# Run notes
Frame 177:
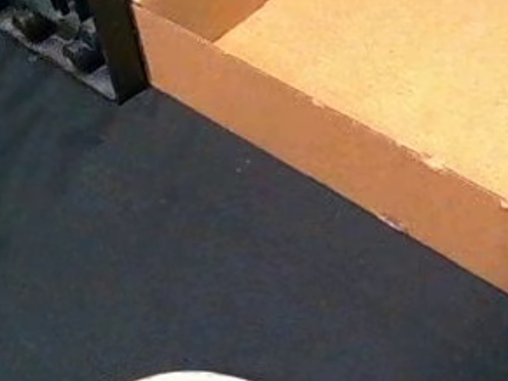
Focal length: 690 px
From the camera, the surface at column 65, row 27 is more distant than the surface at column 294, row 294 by 7.1 centimeters.
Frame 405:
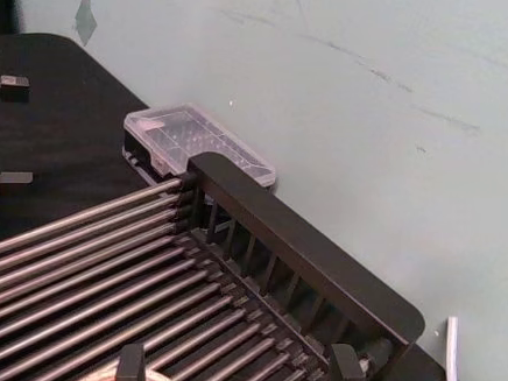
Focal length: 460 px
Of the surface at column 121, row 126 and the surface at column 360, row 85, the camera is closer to the surface at column 360, row 85.
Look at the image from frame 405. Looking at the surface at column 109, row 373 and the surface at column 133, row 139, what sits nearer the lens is the surface at column 109, row 373.
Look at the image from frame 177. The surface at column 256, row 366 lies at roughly 20.1 centimeters from the camera.
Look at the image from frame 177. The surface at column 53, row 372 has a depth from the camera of 20.6 centimeters.
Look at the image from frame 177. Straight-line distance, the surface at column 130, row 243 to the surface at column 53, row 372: 5.1 centimeters.
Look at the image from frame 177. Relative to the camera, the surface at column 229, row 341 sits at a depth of 20.7 centimeters.
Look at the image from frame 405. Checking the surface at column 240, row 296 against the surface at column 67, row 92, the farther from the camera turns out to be the surface at column 67, row 92.
